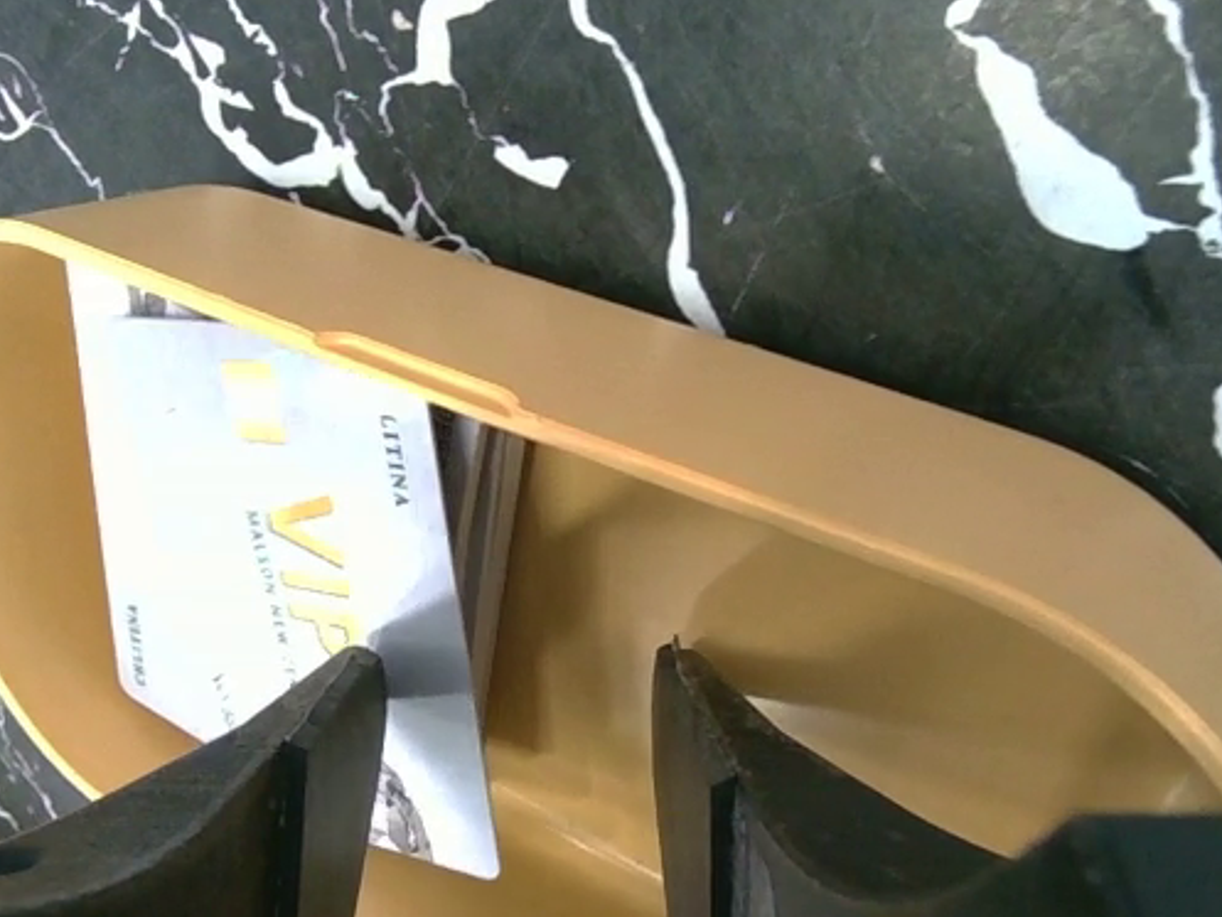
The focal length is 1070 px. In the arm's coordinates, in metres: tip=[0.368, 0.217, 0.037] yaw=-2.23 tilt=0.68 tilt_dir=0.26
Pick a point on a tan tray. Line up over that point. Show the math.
Tan tray: pixel (1024, 615)
Where the gripper would land: (576, 617)
Gap right in the picture ~ 0.064 m
Gap up in the picture ~ 0.041 m
Picture right, in the arm's axes = (cos(yaw), sin(yaw)) = (cos(-2.23), sin(-2.23)) = (-0.612, -0.790)
Picture up, in the arm's axes = (-sin(yaw), cos(yaw)) = (0.790, -0.612)
Move = gap right * picture right + gap up * picture up = 0.064 * (-0.612, -0.790) + 0.041 * (0.790, -0.612) = (-0.007, -0.076) m
Goal = tip + move = (0.368, 0.217) + (-0.007, -0.076) = (0.361, 0.141) m
Distance to move = sqrt((-0.007)**2 + (-0.076)**2) = 0.076 m
Already lined up (within 0.02 m)? 0.076 >= 0.02, so no
